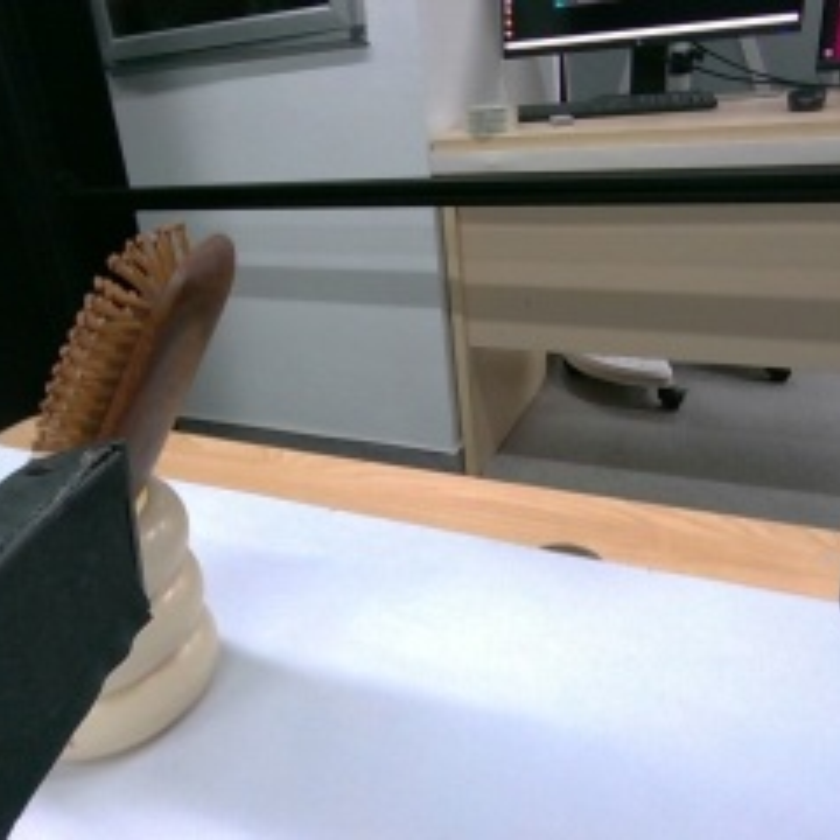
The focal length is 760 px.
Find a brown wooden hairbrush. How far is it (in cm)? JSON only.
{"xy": [148, 316], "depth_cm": 24.9}
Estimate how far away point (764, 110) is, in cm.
130.6
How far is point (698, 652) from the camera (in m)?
0.350
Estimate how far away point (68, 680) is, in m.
0.079
